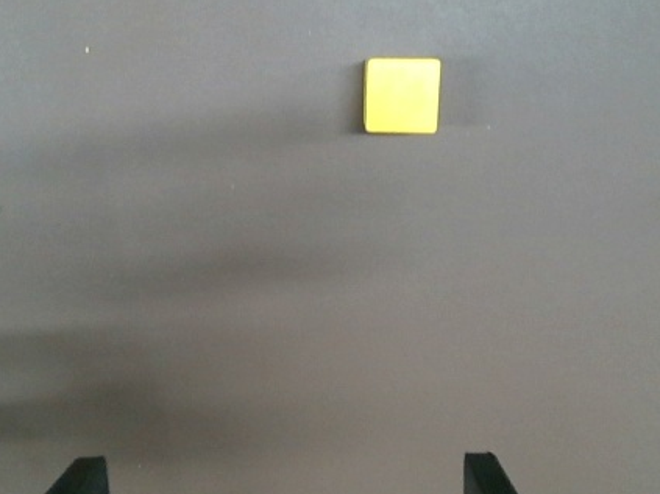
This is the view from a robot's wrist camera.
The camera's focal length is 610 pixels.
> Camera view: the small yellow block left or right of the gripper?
Right.
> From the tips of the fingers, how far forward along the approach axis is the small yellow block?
27.8 cm.
